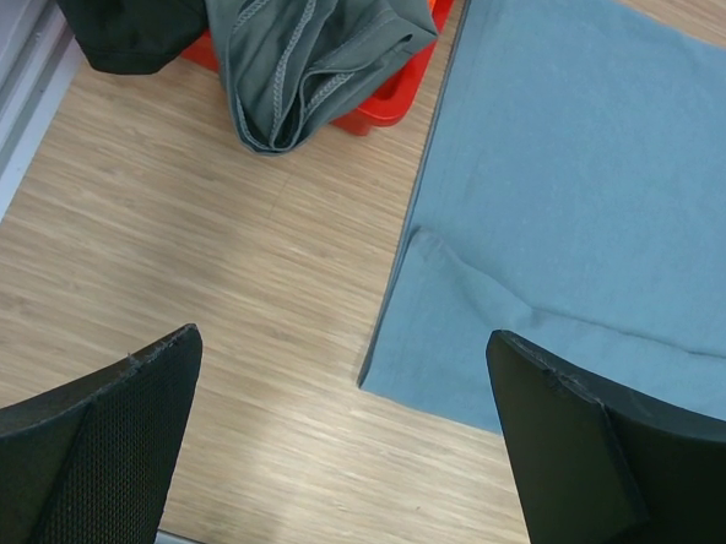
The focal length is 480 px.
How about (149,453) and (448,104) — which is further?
(448,104)

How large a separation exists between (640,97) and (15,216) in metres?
0.515

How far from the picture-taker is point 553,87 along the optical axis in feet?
1.363

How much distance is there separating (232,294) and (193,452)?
115 mm

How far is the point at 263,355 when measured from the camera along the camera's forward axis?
35.1cm

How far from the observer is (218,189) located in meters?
0.357

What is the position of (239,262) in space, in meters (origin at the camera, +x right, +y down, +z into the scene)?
(-0.091, -0.007, 0.354)

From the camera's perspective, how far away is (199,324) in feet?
1.133

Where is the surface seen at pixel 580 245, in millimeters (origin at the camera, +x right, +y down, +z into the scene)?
(182, -22, 403)

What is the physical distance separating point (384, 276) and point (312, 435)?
0.130m

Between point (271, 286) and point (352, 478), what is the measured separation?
0.507ft

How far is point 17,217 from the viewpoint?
0.332 metres

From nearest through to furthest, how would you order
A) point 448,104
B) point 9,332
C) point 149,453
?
point 149,453
point 9,332
point 448,104

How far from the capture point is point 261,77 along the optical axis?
0.286 metres

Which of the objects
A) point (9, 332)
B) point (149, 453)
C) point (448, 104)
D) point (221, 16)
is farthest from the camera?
point (448, 104)

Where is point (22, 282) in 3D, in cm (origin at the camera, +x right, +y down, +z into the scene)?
(-23.6, 0.7, 32.8)

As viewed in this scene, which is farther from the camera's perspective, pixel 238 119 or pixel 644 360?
pixel 644 360

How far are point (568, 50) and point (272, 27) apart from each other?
0.909 feet

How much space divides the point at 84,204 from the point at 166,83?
10.8 cm

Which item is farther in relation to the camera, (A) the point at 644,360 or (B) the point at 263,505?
(A) the point at 644,360

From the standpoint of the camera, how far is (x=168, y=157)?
1.159ft

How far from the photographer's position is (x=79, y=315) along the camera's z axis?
332mm

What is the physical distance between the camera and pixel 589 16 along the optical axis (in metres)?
0.430
